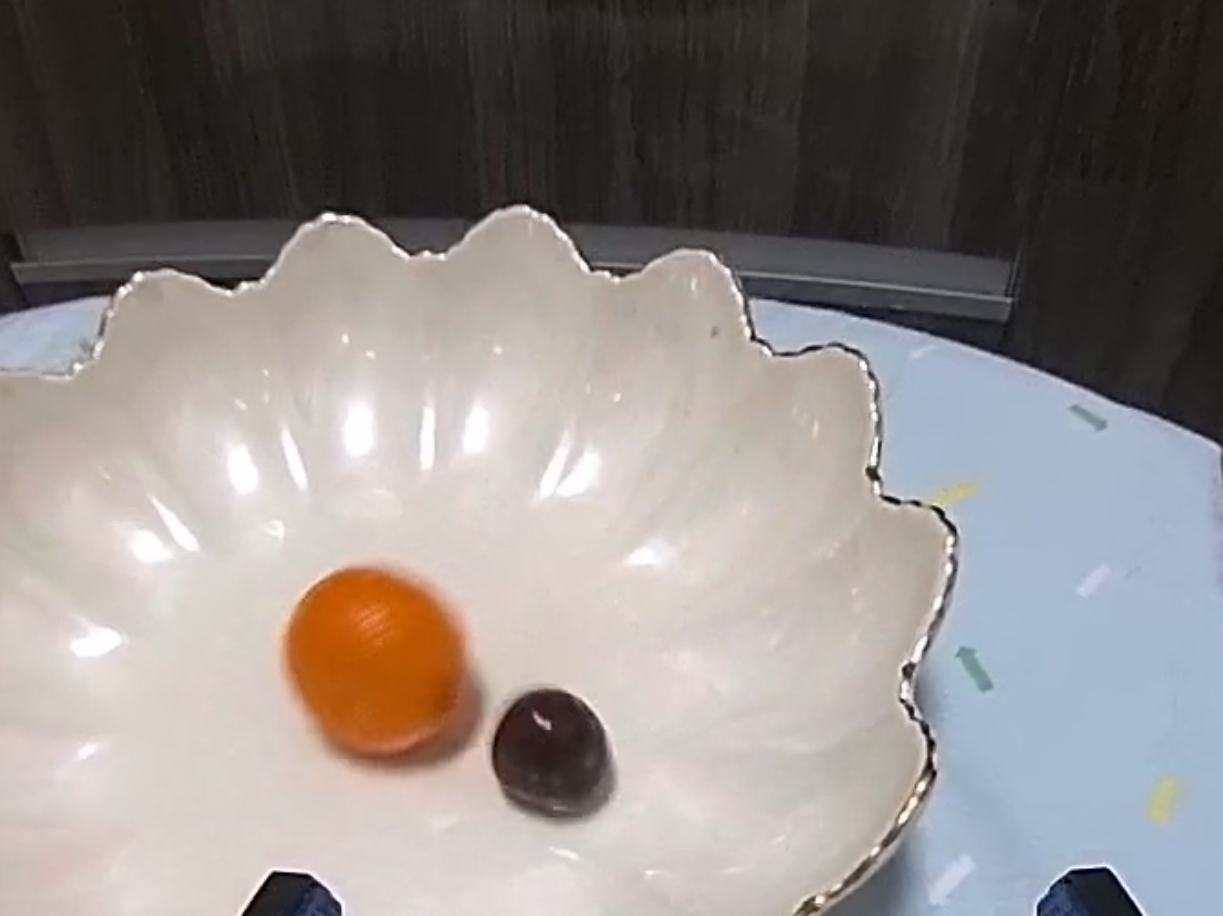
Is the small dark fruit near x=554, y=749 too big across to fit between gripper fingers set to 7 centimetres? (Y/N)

N.

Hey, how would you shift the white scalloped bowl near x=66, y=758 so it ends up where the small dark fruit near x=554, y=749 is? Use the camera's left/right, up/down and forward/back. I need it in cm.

14.1 right / 1.0 up / 1.6 back

